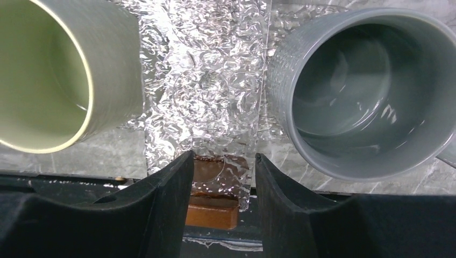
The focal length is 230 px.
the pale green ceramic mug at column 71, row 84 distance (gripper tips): 0.161 m.
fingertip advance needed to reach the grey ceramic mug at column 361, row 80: 0.075 m.
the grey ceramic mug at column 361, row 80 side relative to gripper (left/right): Right.
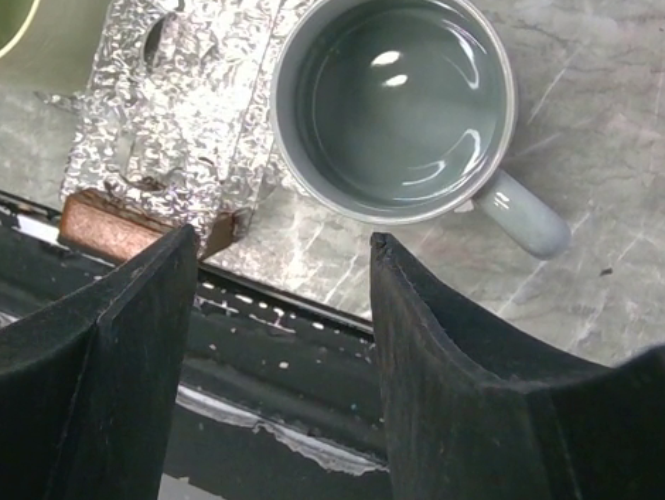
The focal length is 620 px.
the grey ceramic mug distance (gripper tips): 0.167 m.
